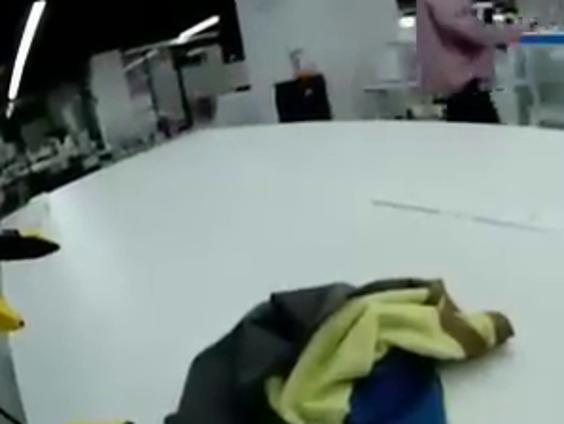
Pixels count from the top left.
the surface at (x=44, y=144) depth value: 182.5 in
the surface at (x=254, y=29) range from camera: 133.5 in
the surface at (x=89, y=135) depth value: 197.0 in
